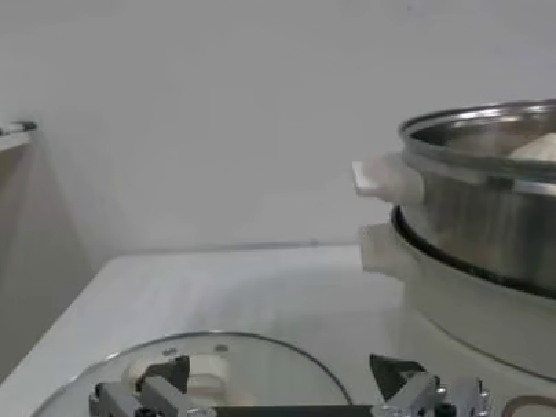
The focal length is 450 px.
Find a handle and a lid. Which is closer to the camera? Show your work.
Handle: at (388, 182), depth ≈ 31.4 cm
Lid: at (248, 369), depth ≈ 44.3 cm
Depths: 31.4 < 44.3
Closer: handle
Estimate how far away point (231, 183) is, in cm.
69.4
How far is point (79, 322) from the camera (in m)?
0.562
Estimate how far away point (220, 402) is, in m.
0.350
